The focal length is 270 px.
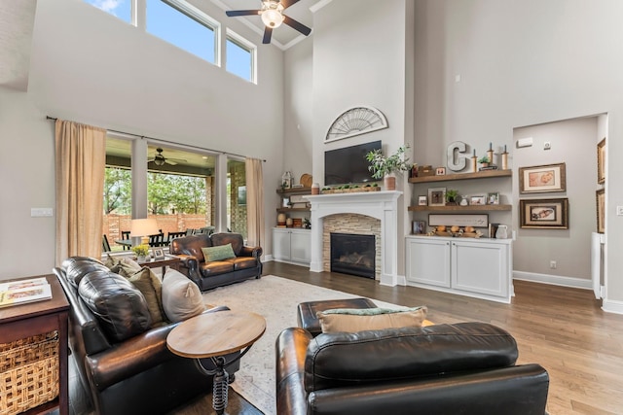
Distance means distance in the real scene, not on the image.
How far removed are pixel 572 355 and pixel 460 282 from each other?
170 centimetres

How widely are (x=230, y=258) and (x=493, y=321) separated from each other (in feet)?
12.9

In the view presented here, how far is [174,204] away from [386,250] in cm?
472

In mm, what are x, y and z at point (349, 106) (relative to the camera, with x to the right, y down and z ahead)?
(777, -2045, 5387)

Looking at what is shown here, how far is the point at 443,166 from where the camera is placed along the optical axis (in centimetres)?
464

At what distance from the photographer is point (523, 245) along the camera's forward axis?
4871 millimetres

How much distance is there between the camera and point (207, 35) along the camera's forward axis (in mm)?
5723

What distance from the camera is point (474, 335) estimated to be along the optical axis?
995mm

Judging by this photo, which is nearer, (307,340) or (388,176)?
(307,340)

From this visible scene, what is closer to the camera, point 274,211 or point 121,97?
point 121,97

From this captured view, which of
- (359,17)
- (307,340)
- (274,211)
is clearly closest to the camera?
(307,340)

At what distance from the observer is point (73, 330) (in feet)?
5.60

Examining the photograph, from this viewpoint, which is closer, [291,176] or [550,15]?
[550,15]

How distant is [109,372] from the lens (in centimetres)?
139

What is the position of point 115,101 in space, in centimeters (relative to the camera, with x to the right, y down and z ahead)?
(-321, -173, 436)

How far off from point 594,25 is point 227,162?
633cm

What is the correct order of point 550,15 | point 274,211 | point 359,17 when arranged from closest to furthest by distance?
1. point 550,15
2. point 359,17
3. point 274,211

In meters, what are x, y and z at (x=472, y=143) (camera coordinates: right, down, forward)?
(2.65, -1.06, 4.38)

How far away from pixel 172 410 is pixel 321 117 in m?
5.36

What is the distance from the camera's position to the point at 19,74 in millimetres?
3168

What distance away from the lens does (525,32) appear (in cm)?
398

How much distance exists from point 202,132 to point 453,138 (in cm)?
477

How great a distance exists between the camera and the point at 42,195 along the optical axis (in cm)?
371
